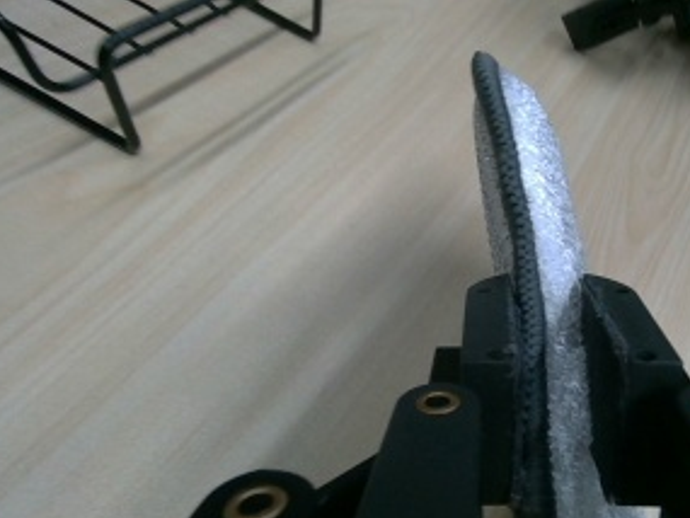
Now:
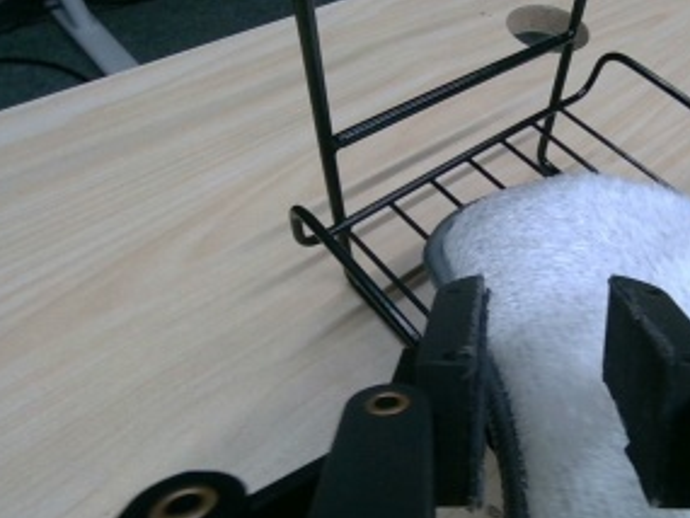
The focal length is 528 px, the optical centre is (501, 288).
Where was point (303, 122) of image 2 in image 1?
out of view
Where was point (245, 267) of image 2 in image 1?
out of view
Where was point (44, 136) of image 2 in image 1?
out of view
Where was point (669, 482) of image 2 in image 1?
on the gripper
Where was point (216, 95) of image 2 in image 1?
out of view
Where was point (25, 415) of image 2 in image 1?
out of view
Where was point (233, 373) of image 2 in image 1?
out of view
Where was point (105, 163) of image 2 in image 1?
out of view
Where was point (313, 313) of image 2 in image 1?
out of view
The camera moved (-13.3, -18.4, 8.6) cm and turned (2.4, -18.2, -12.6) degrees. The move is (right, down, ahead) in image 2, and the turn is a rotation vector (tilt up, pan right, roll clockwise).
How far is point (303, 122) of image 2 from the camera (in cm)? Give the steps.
Same point in image 1: out of view, so can't triangulate
Depth ~ 23.9 cm
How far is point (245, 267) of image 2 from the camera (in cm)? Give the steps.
Same point in image 1: out of view, so can't triangulate
Depth ~ 19.3 cm
